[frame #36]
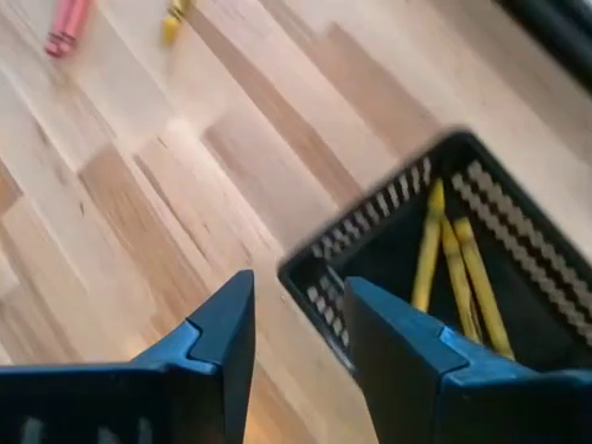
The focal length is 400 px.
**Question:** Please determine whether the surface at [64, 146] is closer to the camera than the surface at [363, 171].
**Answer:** nope

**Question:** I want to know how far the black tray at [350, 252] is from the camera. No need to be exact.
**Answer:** 243 mm

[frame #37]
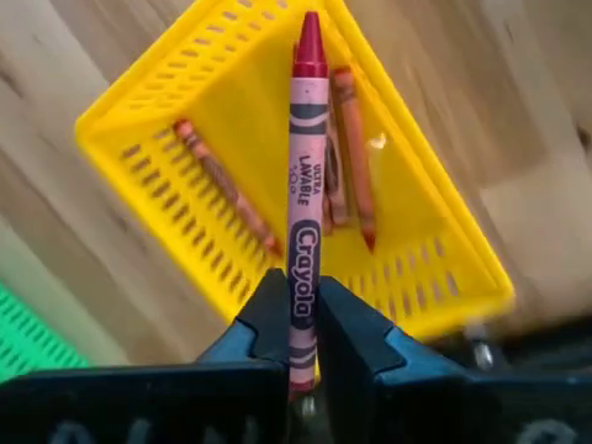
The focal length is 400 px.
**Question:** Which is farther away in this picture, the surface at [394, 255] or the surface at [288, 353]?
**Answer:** the surface at [394, 255]

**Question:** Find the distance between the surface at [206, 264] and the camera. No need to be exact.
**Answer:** 184 mm

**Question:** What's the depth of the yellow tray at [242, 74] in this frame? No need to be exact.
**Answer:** 189 mm

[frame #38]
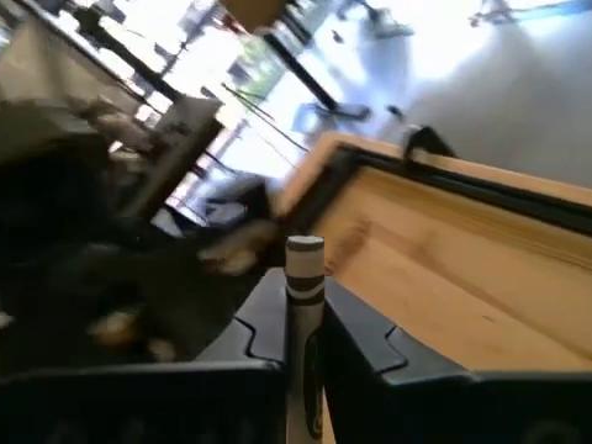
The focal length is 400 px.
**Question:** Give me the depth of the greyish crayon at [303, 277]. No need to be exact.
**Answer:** 88 mm

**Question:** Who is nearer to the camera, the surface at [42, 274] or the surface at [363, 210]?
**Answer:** the surface at [42, 274]

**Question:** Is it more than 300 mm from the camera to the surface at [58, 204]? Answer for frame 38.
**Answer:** nope

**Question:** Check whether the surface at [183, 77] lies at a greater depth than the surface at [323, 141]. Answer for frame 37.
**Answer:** yep

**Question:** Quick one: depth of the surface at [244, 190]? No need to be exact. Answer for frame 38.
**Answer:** 193 mm

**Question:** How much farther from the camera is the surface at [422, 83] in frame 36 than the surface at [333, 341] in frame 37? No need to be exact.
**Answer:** 162 mm

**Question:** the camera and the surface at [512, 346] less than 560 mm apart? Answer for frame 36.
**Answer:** yep

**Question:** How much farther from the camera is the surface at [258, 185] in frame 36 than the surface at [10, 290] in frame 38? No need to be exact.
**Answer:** 113 mm

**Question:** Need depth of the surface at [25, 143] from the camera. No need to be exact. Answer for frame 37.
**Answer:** 228 mm

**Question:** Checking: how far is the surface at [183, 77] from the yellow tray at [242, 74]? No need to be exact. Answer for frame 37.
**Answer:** 32 mm

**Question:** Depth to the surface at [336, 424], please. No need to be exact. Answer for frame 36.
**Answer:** 248 mm

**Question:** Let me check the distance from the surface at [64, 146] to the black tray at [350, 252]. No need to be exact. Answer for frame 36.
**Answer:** 222 mm

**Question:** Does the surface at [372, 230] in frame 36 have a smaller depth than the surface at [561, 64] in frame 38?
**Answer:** yep

